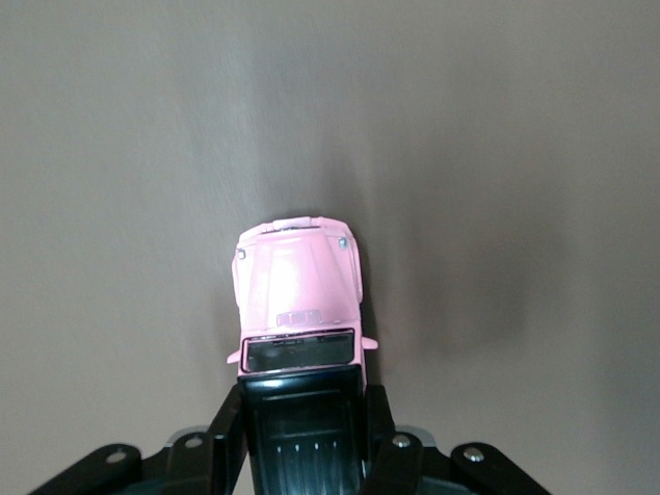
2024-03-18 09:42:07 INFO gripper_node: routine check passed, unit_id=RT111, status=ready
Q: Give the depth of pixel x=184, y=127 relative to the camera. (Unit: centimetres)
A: Estimated at 16.9 centimeters.
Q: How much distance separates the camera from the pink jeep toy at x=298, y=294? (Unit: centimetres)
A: Its depth is about 15.6 centimeters.
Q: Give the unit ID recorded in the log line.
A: RT111
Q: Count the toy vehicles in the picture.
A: There is one toy vehicle.
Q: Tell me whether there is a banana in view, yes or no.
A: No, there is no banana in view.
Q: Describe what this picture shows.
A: A pink toy car with a black rear section sits between the black jaws of a gripper, over a plain grey surface.
